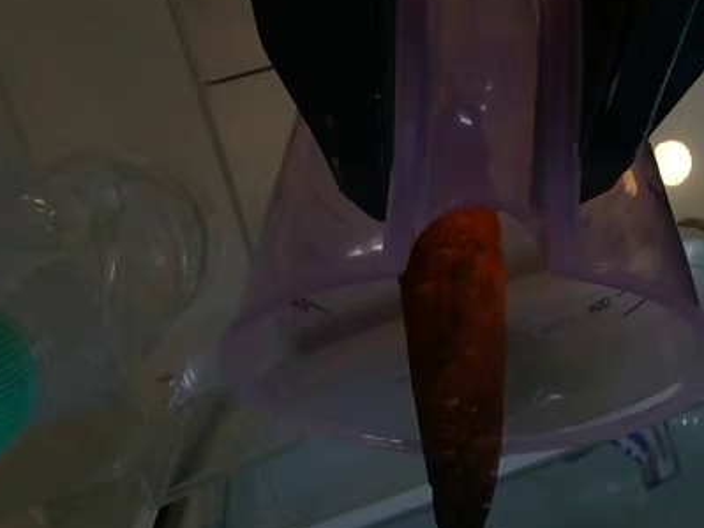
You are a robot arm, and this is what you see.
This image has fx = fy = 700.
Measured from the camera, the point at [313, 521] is 42.6 centimeters away.
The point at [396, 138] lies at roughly 8.2 centimeters from the camera.
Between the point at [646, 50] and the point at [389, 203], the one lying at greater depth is the point at [389, 203].
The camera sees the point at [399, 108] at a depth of 8.1 centimeters.
